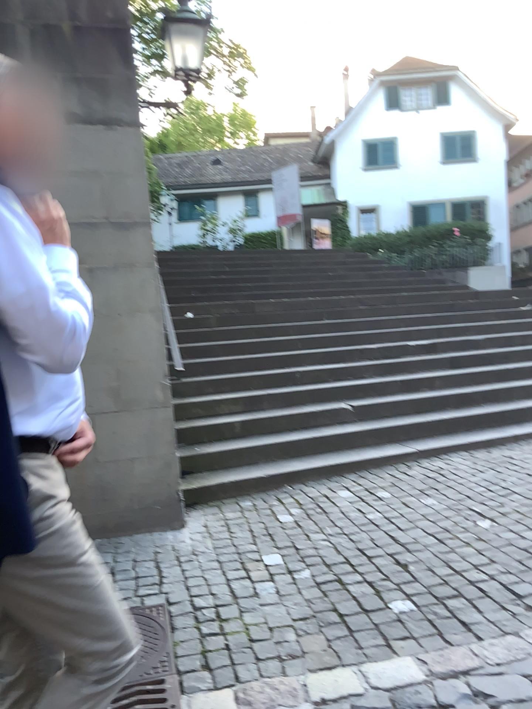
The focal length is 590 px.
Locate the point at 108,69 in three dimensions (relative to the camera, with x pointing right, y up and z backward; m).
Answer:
(-0.94, 1.66, -3.52)

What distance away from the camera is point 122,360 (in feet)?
11.7

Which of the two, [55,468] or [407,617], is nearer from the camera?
[55,468]

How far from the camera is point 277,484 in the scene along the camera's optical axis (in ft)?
14.1

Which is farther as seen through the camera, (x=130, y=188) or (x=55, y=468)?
(x=130, y=188)

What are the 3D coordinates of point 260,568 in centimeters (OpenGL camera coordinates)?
(-2, -114, -303)

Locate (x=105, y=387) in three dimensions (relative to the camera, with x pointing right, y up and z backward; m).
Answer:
(-0.97, -0.25, -3.57)

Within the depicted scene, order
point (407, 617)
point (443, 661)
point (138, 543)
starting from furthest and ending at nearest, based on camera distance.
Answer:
point (138, 543)
point (407, 617)
point (443, 661)

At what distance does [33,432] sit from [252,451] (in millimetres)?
3585

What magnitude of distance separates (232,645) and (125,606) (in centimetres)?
59

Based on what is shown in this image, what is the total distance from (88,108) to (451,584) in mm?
3284

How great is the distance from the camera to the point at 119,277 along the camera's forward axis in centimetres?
357

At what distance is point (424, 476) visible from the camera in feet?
14.0

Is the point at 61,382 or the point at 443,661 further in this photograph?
the point at 443,661

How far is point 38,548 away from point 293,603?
5.90 ft

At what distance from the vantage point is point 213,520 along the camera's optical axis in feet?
12.2

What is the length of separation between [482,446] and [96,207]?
3.47m

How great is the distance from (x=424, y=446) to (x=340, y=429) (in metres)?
0.69

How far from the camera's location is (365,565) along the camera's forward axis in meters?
2.99

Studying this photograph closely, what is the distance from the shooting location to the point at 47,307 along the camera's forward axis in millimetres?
1047

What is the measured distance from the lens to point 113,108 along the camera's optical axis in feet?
11.6

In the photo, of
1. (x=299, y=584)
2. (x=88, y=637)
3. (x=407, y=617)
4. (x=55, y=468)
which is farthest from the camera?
(x=299, y=584)

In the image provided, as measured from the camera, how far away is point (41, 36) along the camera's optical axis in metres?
3.49
